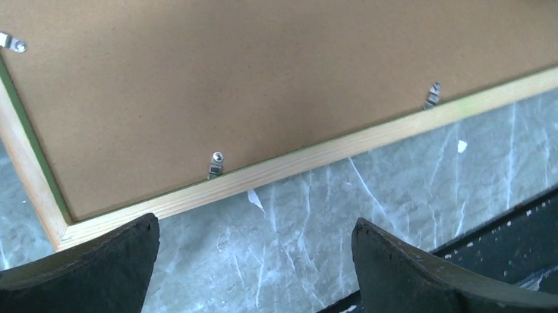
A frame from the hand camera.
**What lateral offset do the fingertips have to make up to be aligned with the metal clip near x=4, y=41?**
7 inches to the left.

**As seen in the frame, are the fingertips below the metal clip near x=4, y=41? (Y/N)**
Y.

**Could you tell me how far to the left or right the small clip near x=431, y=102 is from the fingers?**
5 inches to the right.

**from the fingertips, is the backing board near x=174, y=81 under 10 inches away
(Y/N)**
Y.

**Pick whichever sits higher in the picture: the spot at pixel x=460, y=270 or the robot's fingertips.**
The robot's fingertips.

